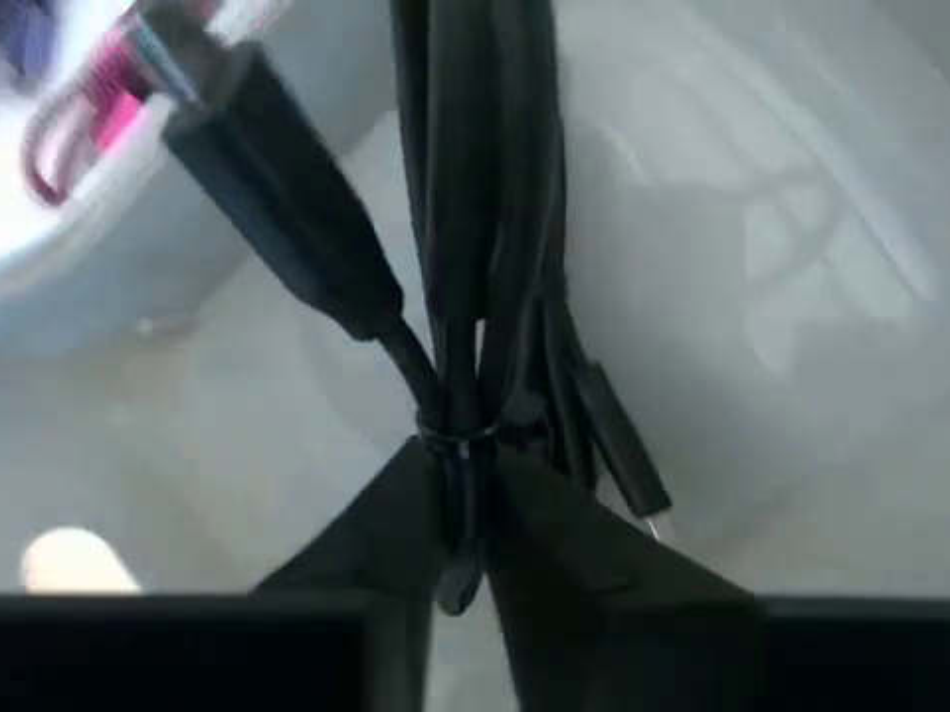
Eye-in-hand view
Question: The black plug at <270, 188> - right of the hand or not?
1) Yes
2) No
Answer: 2

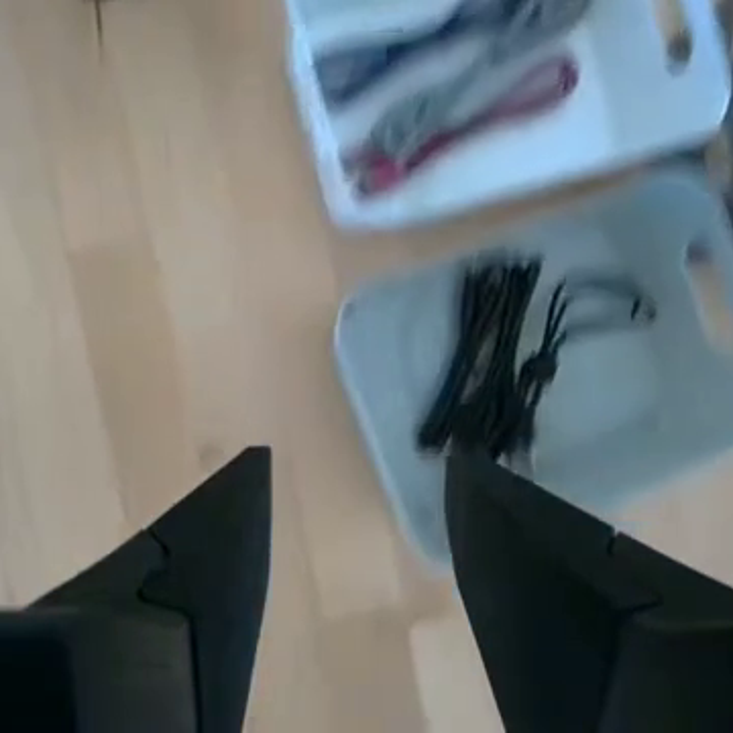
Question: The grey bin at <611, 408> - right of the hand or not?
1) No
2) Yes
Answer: 2

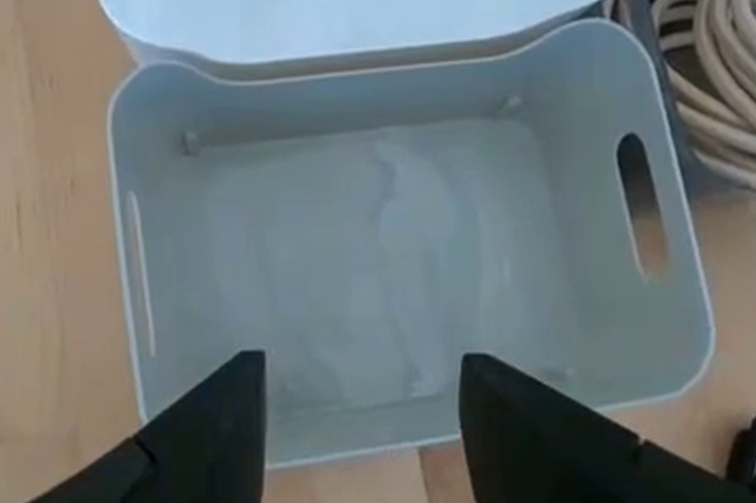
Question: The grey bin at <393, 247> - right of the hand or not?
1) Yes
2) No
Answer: 1

